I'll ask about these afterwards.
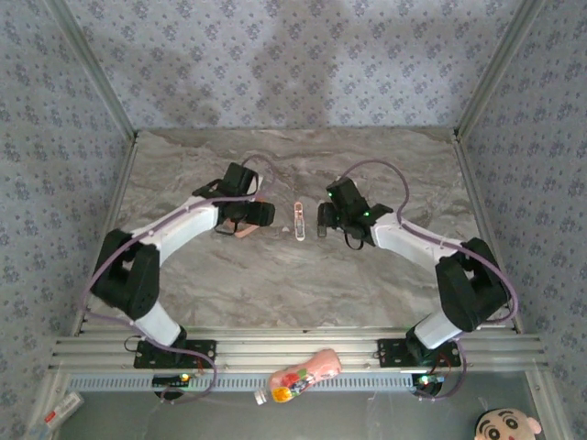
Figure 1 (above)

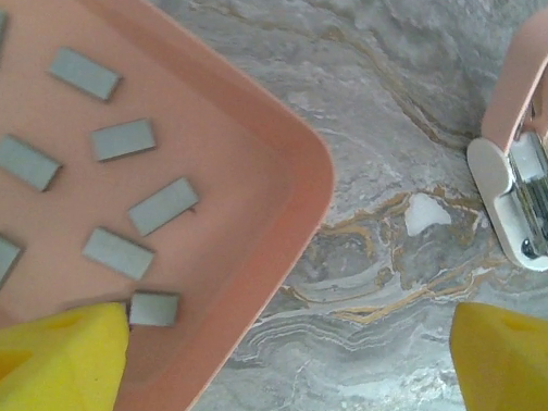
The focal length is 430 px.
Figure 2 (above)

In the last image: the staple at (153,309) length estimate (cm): 2
